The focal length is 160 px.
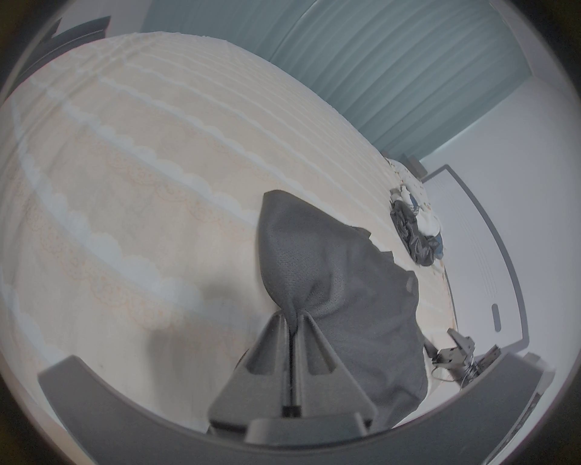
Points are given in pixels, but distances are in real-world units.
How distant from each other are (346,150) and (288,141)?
0.885 ft

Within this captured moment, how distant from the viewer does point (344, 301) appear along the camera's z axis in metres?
0.144

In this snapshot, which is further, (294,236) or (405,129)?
(405,129)

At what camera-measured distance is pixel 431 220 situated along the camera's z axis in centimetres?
40.0

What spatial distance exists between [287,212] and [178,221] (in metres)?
0.090

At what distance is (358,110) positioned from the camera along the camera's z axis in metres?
1.106

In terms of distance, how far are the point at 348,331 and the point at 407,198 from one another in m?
0.504

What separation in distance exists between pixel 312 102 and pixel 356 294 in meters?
0.743

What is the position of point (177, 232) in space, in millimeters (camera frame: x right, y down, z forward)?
(-74, 0, 90)

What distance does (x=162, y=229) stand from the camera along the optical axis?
0.275 ft

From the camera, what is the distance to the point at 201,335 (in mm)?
72

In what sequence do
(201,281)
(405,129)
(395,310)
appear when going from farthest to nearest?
(405,129) > (395,310) > (201,281)

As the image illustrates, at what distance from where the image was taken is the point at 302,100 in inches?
18.08

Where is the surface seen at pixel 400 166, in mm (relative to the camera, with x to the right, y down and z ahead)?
(856, -519, 1007)

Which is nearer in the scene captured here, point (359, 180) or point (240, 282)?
point (240, 282)

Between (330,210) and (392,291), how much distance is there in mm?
152

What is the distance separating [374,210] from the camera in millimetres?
326

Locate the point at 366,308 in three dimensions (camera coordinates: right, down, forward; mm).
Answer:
(88, 87, 160)

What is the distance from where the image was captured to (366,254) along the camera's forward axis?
190mm

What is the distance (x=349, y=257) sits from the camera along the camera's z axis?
17.1 centimetres

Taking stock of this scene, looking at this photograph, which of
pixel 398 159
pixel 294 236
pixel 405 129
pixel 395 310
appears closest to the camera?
pixel 294 236

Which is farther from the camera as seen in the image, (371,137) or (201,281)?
(371,137)

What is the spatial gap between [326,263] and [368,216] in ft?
0.634
